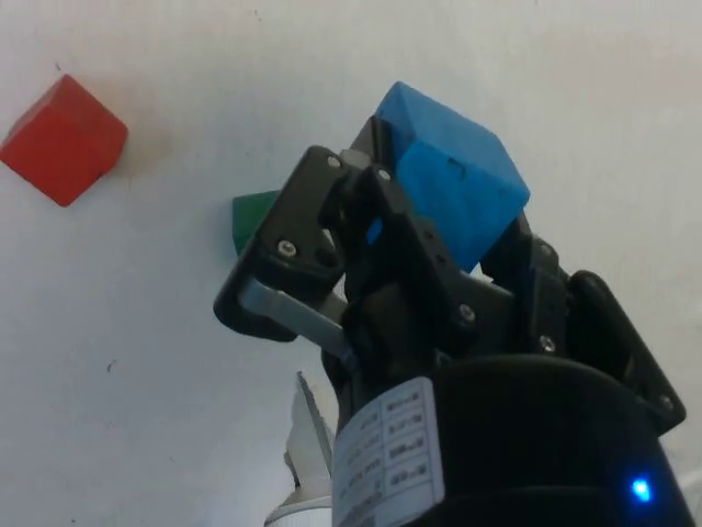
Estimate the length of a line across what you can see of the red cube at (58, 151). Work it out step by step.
True span ≈ 6.4 cm
Opposite edges: (31, 182), (100, 105)
Span in pixels = √((100 − 31)² + (182 − 105)²) = 103 px
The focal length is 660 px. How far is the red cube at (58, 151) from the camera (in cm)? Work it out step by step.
Distance from the camera = focal length × true span ÷ span in pixels = 660 × 6.4 ÷ 103 = 41.0 cm
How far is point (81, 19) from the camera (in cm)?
39.5
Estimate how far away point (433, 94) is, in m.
0.450
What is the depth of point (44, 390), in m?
0.557
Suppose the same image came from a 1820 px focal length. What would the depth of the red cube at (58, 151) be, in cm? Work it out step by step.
Distance from the camera = focal length × true span ÷ span in pixels = 1820 × 6.4 ÷ 103 = 113.1 cm
